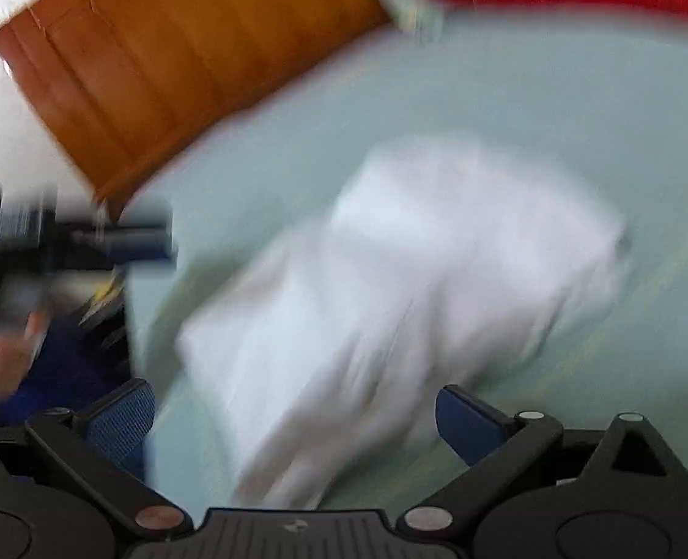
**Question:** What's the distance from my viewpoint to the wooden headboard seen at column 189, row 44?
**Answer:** The wooden headboard seen at column 189, row 44 appears at a camera distance of 726mm.

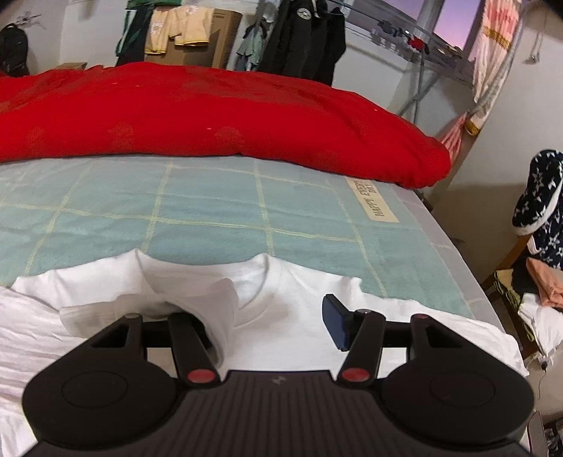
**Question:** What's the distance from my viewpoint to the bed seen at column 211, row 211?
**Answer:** The bed seen at column 211, row 211 appears at a camera distance of 348mm.

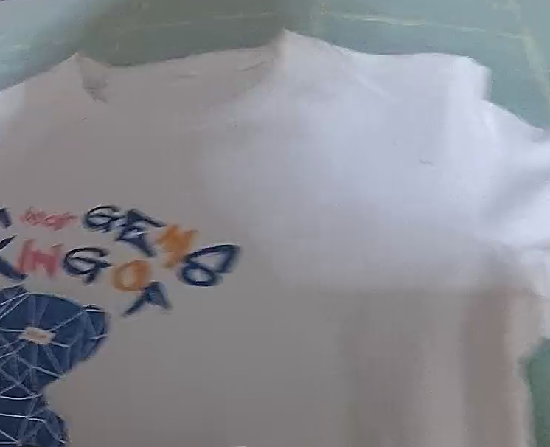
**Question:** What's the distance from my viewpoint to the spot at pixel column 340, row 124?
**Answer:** The spot at pixel column 340, row 124 appears at a camera distance of 279mm.

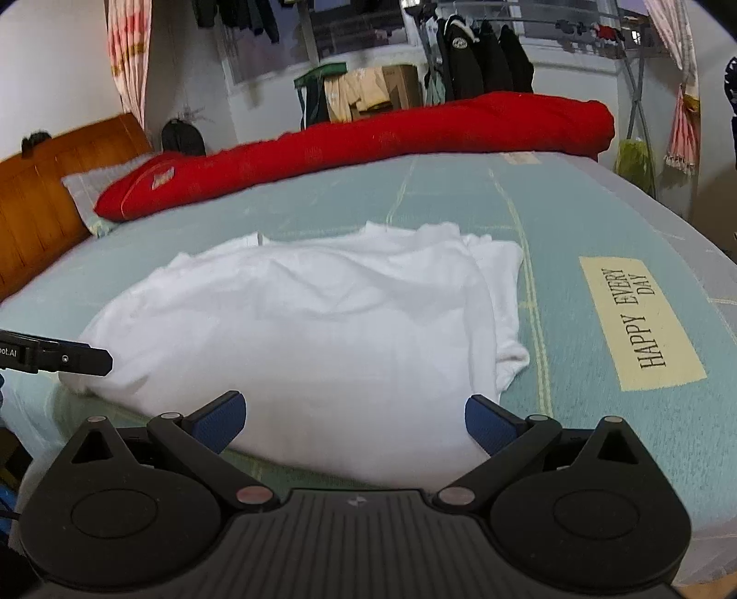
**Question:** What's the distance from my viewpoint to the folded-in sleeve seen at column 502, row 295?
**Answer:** The folded-in sleeve seen at column 502, row 295 appears at a camera distance of 217mm.

